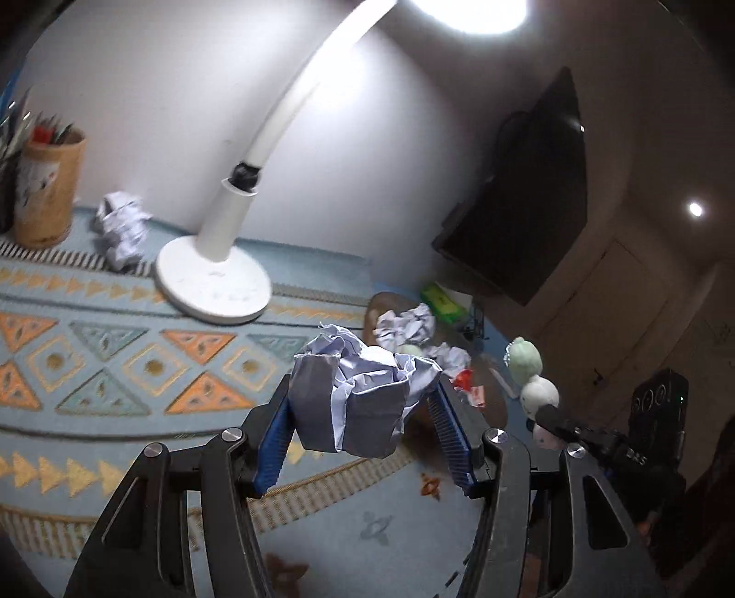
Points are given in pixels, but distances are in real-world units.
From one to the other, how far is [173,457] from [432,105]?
1.801 ft

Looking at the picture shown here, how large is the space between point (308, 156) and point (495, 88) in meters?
0.427

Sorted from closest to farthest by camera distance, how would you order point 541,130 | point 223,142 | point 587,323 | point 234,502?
point 234,502
point 223,142
point 541,130
point 587,323

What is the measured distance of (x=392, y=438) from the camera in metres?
0.093

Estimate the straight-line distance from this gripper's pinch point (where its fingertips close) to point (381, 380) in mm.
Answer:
38

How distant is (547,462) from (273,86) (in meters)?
0.424

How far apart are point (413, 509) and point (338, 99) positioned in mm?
521

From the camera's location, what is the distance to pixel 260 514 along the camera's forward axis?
157 mm

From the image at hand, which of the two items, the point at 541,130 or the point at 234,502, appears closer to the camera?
the point at 234,502

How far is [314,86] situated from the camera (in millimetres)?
239

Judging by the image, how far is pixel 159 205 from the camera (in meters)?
0.292

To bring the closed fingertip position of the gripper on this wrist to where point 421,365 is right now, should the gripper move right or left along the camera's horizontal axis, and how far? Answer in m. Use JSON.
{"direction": "right", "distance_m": 0.022}

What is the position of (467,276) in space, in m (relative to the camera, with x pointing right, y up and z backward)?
(0.348, 0.105, -0.900)

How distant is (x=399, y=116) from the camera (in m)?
0.387

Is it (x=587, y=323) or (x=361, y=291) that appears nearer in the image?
(x=361, y=291)

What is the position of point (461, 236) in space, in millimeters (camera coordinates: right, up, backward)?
(195, 142, -529)

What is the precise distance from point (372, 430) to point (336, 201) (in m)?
0.430

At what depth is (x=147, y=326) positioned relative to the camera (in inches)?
8.32

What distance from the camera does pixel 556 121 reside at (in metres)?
0.419

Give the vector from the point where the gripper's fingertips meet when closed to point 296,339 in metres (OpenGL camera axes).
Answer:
(-0.084, -0.005, -0.214)

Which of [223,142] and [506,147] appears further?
[506,147]

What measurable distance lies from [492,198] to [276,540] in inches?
24.06

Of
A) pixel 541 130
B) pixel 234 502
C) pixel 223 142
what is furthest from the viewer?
pixel 541 130

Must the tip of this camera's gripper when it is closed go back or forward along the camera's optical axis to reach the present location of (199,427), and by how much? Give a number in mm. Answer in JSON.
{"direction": "forward", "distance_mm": 52}

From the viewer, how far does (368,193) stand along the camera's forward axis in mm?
477

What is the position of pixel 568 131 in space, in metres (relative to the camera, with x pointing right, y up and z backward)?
(0.514, 0.441, -0.464)

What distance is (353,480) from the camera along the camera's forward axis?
230mm
